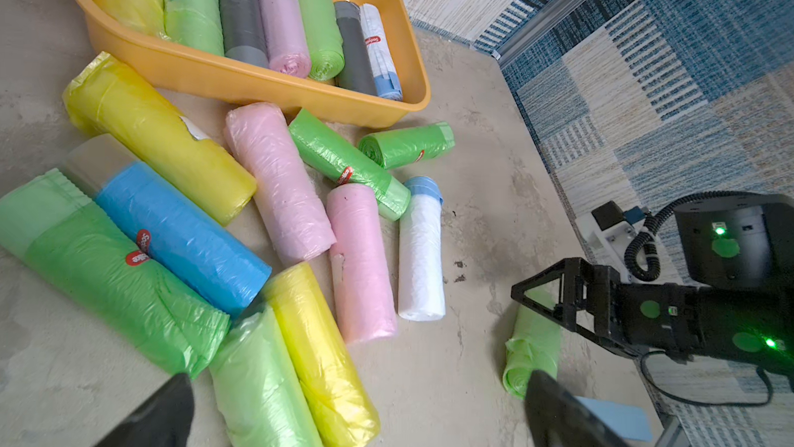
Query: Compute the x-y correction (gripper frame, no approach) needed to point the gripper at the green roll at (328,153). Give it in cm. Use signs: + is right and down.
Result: [-3.2, +3.1]
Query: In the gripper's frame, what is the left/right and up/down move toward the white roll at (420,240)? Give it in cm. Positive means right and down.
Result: [+6.1, +11.4]
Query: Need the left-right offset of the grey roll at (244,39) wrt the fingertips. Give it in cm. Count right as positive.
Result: -10.9
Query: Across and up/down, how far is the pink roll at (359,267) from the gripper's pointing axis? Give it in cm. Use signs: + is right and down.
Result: [-0.2, +9.9]
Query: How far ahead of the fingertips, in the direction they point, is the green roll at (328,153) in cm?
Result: 25.2
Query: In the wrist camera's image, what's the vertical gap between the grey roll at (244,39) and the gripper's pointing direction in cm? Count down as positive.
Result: -6.4
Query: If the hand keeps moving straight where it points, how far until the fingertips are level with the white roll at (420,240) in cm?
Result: 23.2
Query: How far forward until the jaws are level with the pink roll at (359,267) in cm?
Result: 17.3
